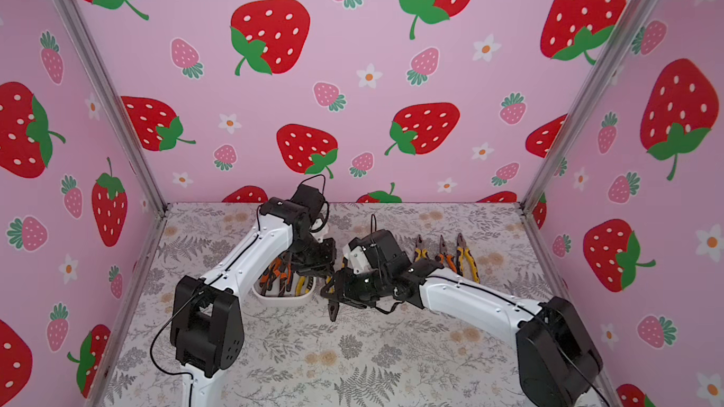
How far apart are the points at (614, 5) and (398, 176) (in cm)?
61.7
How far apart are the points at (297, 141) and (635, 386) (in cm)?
99.9
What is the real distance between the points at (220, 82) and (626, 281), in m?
1.062
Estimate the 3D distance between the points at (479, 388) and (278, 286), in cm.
54.0
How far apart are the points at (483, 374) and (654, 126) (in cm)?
63.3
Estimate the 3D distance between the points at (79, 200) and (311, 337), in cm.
62.2
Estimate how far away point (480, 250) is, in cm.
112.8
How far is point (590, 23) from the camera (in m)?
0.862
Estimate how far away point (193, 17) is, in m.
0.852
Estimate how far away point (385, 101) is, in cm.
100.7
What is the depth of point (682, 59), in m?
0.730
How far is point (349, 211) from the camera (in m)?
1.225
